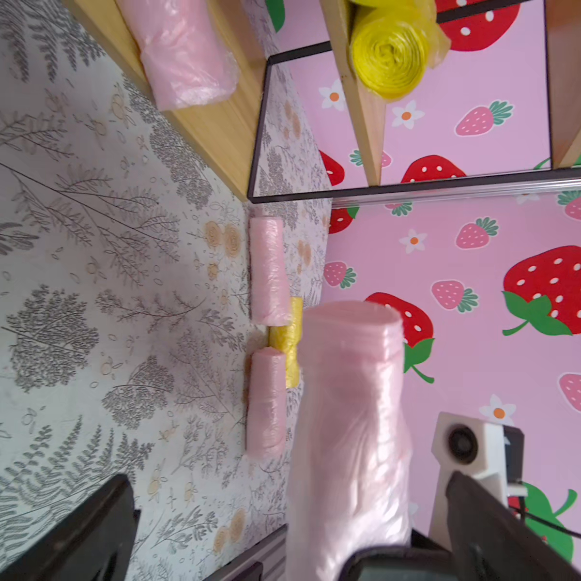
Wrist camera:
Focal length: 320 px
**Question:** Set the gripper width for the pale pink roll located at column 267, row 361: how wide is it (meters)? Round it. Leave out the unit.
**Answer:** 0.05

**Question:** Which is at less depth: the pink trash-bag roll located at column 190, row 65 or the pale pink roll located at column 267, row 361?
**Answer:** pink trash-bag roll

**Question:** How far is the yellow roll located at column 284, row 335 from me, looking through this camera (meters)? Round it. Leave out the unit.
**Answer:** 0.49

